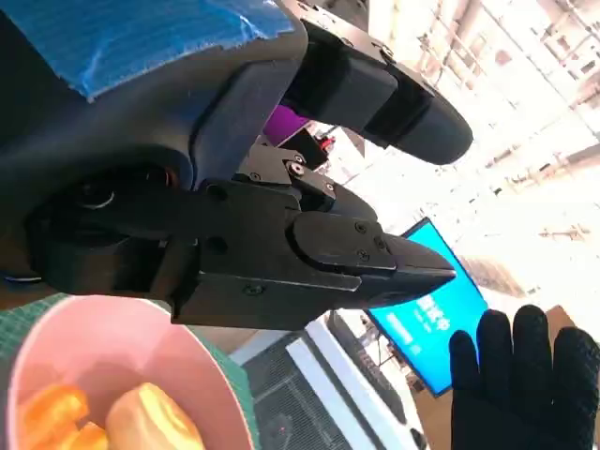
Prompt: Checking: how far is the bowl at (113,323) from my camera right now?
Response: It's about 0.28 m away.

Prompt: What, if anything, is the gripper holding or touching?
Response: Nothing that can be seen.

Prompt: what depth is the point at (134,396) at
Response: The camera is 0.26 m from the point at (134,396).

Prompt: Please tell me whether the point at (200,362) or the point at (106,367) is farther from the camera.
Response: My answer is the point at (200,362).

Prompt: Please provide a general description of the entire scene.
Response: A black robotic hand with blue tape on it extends across a brightly lit, cluttered indoor space. Below it is a pink bowl containing orange and yellowish items that resemble bread, resting on a green surface. A lit blue screen and a black hand or glove are visible toward the right.

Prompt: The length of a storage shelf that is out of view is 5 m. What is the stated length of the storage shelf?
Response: 5 m

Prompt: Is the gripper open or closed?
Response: The gripper appears to be open.

